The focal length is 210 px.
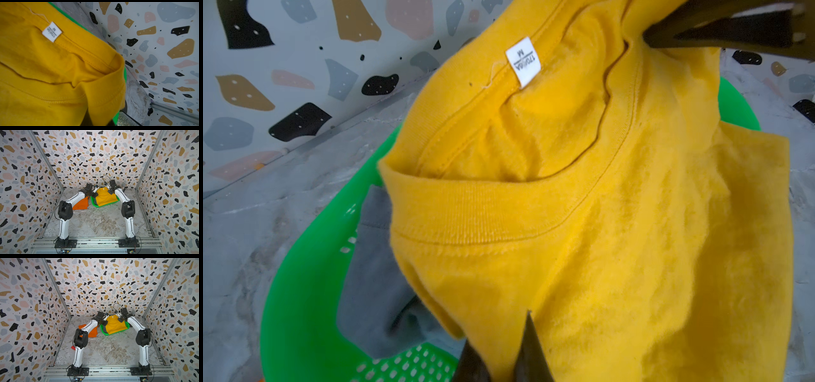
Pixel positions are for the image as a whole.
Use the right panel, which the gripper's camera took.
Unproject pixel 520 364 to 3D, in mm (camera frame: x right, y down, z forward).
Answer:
(4, 48, 65)

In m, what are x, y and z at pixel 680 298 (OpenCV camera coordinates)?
(0.113, 0.062, 0.138)

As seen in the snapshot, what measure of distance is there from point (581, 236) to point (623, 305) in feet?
0.152

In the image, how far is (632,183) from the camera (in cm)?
12.4

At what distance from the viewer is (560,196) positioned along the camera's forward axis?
3.97 inches

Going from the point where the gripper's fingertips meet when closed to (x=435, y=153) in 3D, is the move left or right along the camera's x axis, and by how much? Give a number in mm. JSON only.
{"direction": "left", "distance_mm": 27}

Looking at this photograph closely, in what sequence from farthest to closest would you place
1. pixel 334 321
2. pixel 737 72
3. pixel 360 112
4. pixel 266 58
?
pixel 737 72 > pixel 360 112 > pixel 266 58 > pixel 334 321

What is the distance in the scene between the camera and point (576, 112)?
11.2 cm

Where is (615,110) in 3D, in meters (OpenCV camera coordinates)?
(0.059, -0.043, 0.116)

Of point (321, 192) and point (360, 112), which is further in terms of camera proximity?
point (360, 112)

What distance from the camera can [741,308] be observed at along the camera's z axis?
13.4cm

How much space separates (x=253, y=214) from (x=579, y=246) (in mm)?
311

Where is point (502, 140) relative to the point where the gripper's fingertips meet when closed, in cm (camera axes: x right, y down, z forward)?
(-0.2, -7.4, 0.1)

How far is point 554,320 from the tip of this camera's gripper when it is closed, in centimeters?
2.5

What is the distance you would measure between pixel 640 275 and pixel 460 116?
0.130m

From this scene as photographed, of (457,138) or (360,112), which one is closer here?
(457,138)

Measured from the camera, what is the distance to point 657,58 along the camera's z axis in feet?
0.447

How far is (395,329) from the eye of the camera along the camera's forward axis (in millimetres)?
120

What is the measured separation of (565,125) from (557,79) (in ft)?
0.068

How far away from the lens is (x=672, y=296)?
0.137 metres

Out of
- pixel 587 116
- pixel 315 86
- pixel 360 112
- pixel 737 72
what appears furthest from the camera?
pixel 737 72

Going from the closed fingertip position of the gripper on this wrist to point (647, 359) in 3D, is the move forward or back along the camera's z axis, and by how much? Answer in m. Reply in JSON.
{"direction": "forward", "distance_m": 0.033}

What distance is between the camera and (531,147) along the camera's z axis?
0.326 ft

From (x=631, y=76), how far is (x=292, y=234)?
0.314 meters

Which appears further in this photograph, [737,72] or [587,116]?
[737,72]

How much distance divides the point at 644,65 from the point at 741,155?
0.408 ft

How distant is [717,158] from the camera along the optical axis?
0.172m
